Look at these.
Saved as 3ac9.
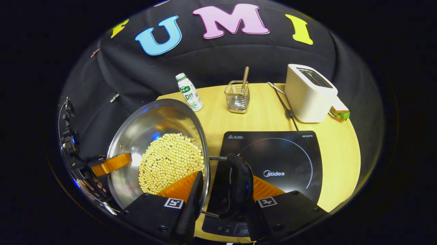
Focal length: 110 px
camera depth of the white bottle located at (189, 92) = 40.4 centimetres
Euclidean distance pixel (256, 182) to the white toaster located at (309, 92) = 29.3 centimetres
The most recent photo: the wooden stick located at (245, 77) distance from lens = 36.6 centimetres
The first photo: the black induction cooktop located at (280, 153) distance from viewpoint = 22.5 centimetres
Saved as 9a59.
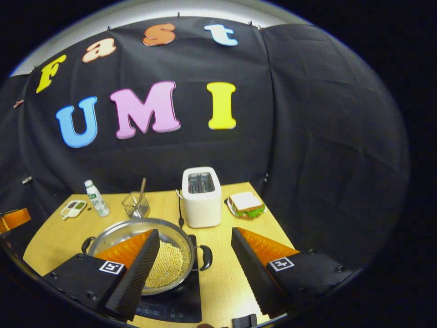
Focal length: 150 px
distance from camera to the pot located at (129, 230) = 33.9 centimetres
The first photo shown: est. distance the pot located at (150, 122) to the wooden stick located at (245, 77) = 35.7 centimetres
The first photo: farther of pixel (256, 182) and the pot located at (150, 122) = the pot located at (150, 122)
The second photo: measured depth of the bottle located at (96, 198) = 44.6 centimetres
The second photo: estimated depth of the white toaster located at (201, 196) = 42.5 centimetres
